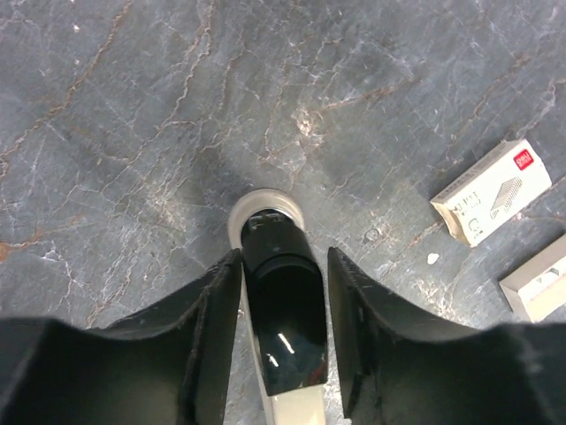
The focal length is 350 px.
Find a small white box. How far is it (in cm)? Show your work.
Position in the image: (501, 183)
Edges: (472, 166), (512, 216)
Apparent span = sqrt((512 - 472)^2 + (216 - 166)^2) = 64 px
True span ≈ 3.3 cm
Distance from the camera = focal length * true span / apparent span = 350 * 3.3 / 64 = 18.0 cm
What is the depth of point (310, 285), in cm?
11.6
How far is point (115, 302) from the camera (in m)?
0.170
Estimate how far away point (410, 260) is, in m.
0.194
